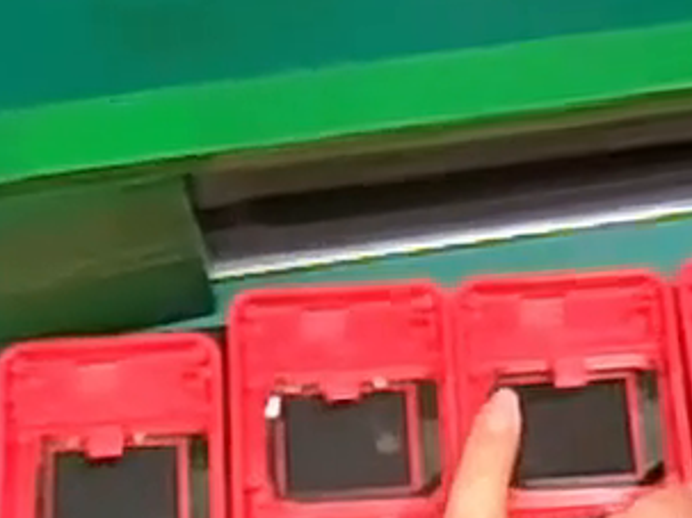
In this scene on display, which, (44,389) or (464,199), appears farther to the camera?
(464,199)

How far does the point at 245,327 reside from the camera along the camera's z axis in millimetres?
462

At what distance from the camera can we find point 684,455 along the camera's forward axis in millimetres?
442

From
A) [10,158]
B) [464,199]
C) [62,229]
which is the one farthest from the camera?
[464,199]

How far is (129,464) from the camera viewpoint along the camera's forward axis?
17.84 inches

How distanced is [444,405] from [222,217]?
10.9cm

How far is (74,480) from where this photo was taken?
45.3 cm

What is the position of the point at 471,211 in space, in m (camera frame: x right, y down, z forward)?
(0.041, -0.016, 0.540)

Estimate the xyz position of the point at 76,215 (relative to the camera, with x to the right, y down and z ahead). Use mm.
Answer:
(-71, -11, 438)

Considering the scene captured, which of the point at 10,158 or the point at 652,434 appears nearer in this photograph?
the point at 10,158

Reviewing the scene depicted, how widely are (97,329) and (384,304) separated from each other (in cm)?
8.3

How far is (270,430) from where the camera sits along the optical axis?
0.459 meters

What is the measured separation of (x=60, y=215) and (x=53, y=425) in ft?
0.199

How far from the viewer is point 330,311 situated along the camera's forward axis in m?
0.475

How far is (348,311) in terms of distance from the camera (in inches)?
18.67

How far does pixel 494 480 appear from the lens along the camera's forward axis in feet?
1.339

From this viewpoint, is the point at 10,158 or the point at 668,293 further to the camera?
the point at 668,293

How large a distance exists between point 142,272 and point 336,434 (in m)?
0.070

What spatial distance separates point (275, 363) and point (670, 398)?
11.1 cm

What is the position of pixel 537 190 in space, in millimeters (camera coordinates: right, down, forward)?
(63, -23, 541)

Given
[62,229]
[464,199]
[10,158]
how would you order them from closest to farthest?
[10,158] → [62,229] → [464,199]

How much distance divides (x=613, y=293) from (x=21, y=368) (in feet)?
0.552

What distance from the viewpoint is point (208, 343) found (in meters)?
0.457
